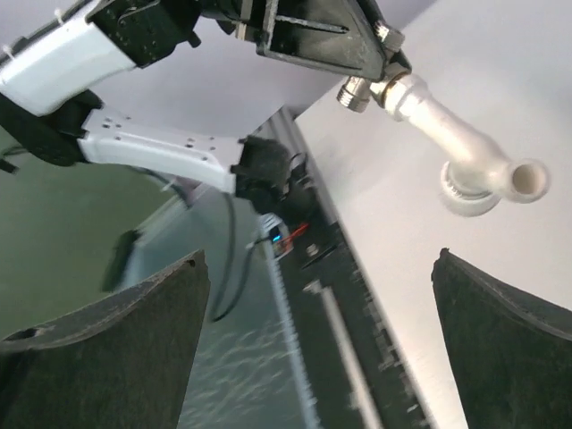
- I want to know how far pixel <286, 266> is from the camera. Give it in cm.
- roughly 58.3 centimeters
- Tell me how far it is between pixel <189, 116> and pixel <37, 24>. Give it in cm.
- roughly 27.4 centimeters
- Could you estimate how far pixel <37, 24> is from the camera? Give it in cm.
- roughly 64.9 centimeters
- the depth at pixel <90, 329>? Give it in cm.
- roughly 8.1 centimeters
